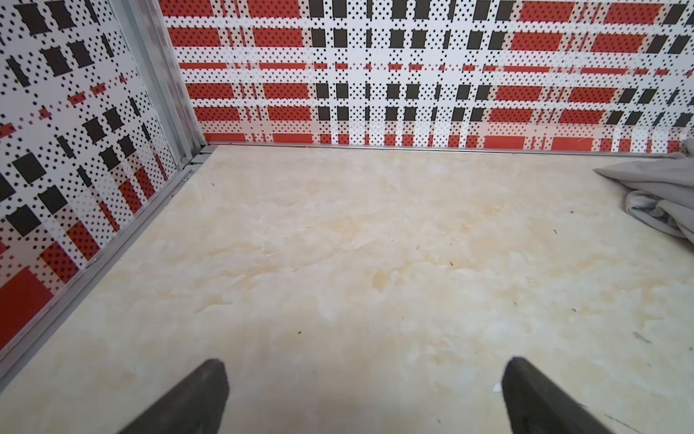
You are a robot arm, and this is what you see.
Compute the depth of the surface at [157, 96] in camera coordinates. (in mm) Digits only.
426
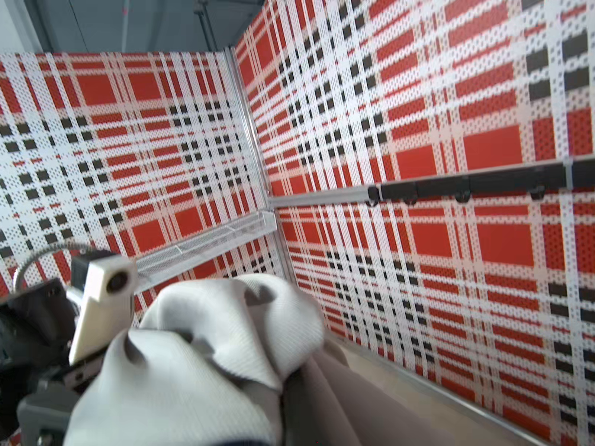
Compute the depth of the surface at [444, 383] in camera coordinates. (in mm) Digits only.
638
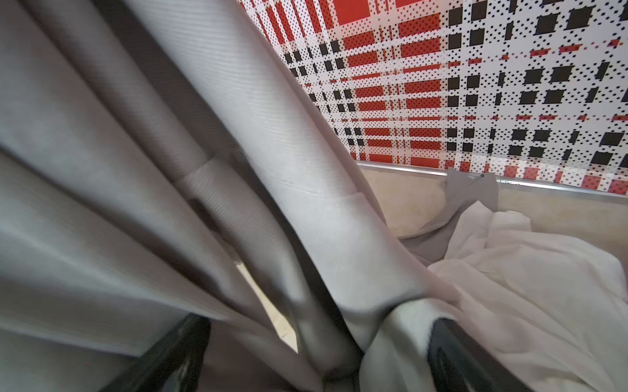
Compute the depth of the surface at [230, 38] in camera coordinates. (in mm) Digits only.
66
